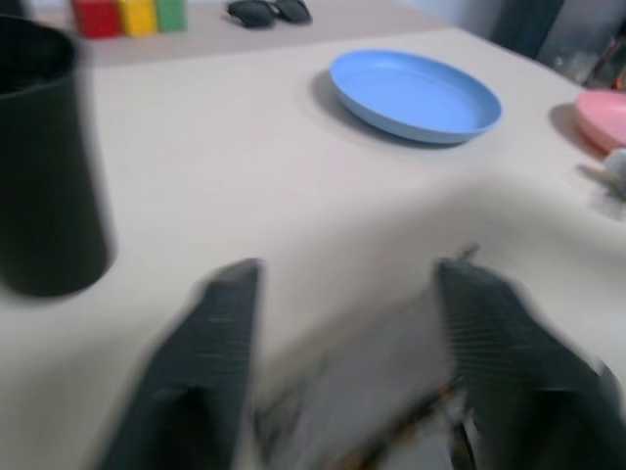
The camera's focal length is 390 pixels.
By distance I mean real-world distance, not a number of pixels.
| d(the spot at pixel 329,301, the spot at pixel 215,326) | 6 inches |
| the spot at pixel 329,301 depth estimate | 9 inches |
| the spot at pixel 496,301 / the spot at pixel 210,294 distance | 2 inches |
| far object the spot at pixel 366,95 vs the spot at pixel 210,294 | The spot at pixel 366,95 |
| depth at the spot at pixel 384,60 | 19 inches |
| the spot at pixel 496,301 distance to camera | 3 inches |
| line length the spot at pixel 366,95 to the spot at pixel 602,122 | 12 inches |
| the spot at pixel 602,122 observed depth | 18 inches |
